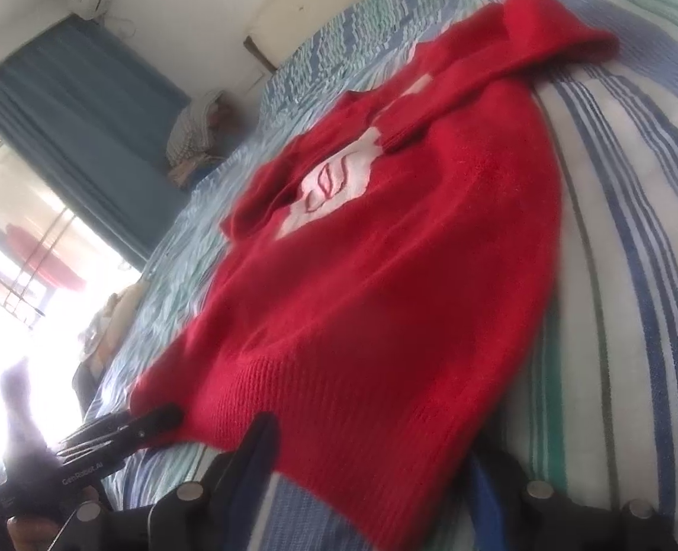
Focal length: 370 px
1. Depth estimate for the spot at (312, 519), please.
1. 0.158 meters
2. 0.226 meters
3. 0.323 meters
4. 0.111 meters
4.
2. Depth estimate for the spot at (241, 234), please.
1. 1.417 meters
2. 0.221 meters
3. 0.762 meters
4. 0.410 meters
4.
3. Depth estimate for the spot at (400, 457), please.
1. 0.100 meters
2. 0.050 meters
1.
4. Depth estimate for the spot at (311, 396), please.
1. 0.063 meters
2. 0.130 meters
2.
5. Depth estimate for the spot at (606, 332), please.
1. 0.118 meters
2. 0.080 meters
2.
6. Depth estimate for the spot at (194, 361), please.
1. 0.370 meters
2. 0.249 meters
2.
